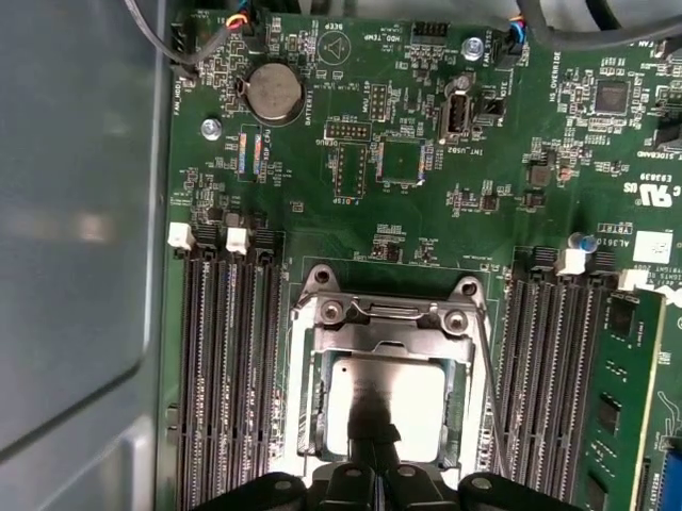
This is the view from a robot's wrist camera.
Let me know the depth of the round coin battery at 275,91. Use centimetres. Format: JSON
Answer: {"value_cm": 15.1}
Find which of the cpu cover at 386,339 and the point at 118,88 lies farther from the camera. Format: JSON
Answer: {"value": "cpu cover at 386,339"}
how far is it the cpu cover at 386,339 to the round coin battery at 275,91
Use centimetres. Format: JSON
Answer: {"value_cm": 9.9}
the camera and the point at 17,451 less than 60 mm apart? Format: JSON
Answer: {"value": false}
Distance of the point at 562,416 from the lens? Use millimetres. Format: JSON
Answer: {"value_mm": 161}
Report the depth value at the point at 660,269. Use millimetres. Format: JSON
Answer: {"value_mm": 156}
